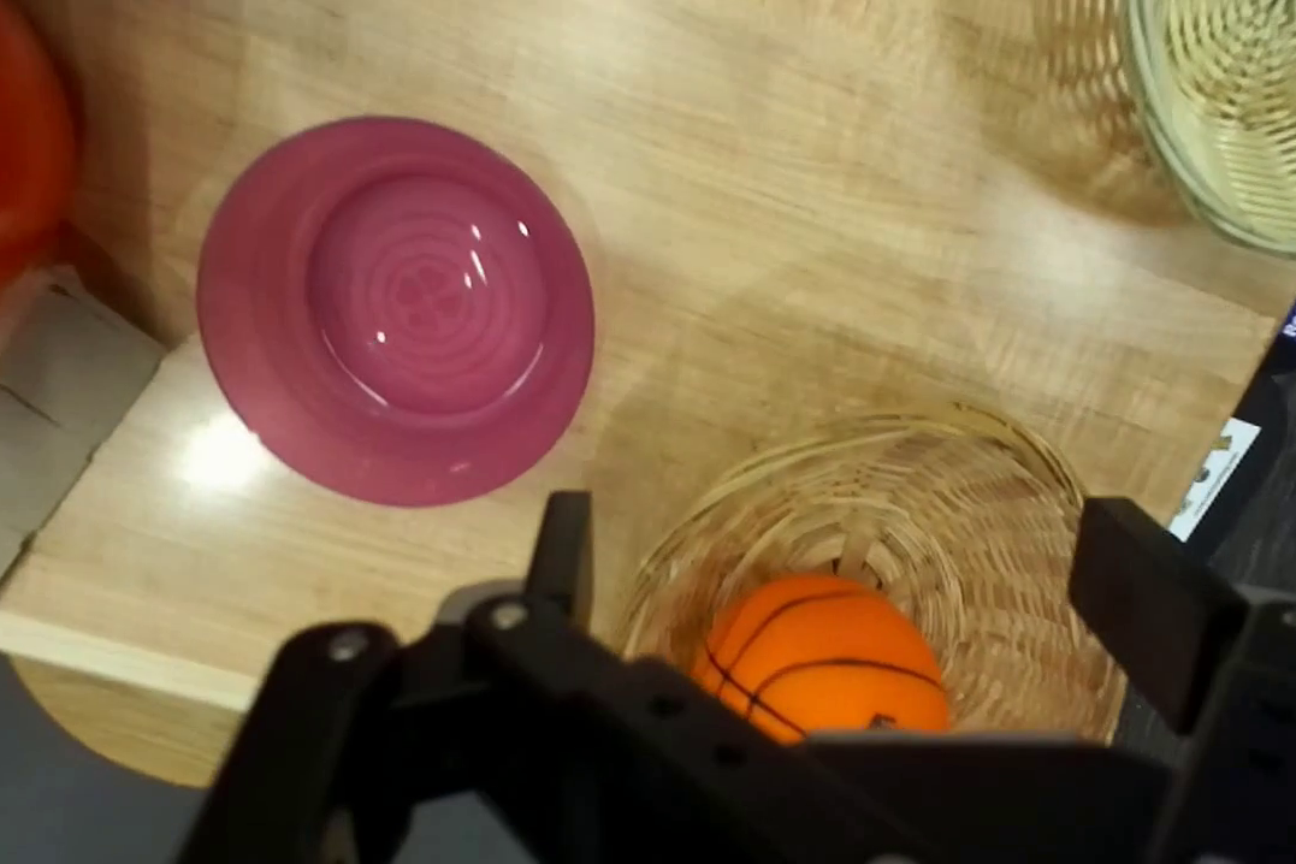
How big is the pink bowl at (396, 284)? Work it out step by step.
True size ~ 12.4 cm
Edge pixels: (199, 312), (592, 312)
Size in pixels = 592 - 199 = 393 px
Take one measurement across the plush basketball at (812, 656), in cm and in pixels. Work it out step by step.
True size ~ 8.1 cm
Edge pixels: (694, 666), (930, 648)
Size in pixels = sqrt((930 - 694)**2 + (666 - 648)**2) = 237 px
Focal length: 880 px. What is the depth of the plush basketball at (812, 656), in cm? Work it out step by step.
Distance from the camera = focal length * true size / size in pixels = 880 * 8.1 / 237 = 30.1 cm
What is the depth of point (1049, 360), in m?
0.328
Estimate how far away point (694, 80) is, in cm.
29.5
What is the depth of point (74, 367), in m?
0.319
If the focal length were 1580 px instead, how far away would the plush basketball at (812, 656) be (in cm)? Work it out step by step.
Distance from the camera = focal length * true size / size in pixels = 1580 * 8.1 / 237 = 54.0 cm
